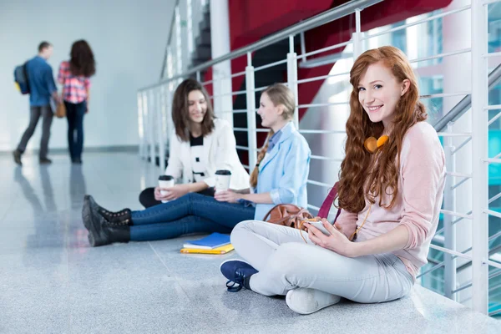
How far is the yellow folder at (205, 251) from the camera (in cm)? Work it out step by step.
Edge pixels: (180, 252), (233, 248)
Physical span ≈ 22.3 cm
Span in pixels = sqrt((233 - 180)^2 + (252 - 248)^2) = 53 px
Focal length ≈ 600 px
Distance = focal length * physical span / span in pixels = 600 * 22.3 / 53 = 252.5 cm
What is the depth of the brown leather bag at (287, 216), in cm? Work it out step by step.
Edge pixels: (270, 209), (312, 218)
Physical span ≈ 16.0 cm
Span in pixels = sqrt((312 - 270)^2 + (218 - 209)^2) = 43 px
Distance = focal length * physical span / span in pixels = 600 * 16.0 / 43 = 223.3 cm
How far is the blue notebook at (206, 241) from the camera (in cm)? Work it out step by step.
Edge pixels: (183, 247), (228, 234)
Physical span ≈ 20.4 cm
Span in pixels = sqrt((228 - 183)^2 + (247 - 234)^2) = 47 px
Distance = focal length * physical span / span in pixels = 600 * 20.4 / 47 = 260.4 cm
